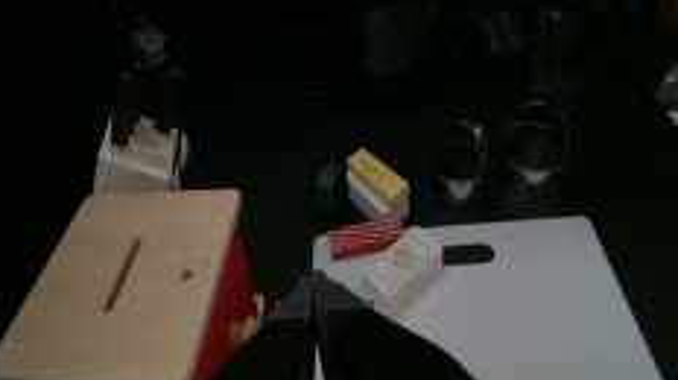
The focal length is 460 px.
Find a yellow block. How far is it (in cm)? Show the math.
Pixel: (372, 176)
Opposite edges: (349, 185), (407, 185)
Size in pixels = 407 - 349 = 58 px
Real size ≈ 6.2 cm
Depth = focal length × real size / size in pixels = 460 × 6.2 / 58 = 49.2 cm
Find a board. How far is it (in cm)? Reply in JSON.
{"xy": [512, 346], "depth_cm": 38.0}
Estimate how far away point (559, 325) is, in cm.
38.4
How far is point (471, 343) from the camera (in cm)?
38.8
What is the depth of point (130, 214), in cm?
37.9
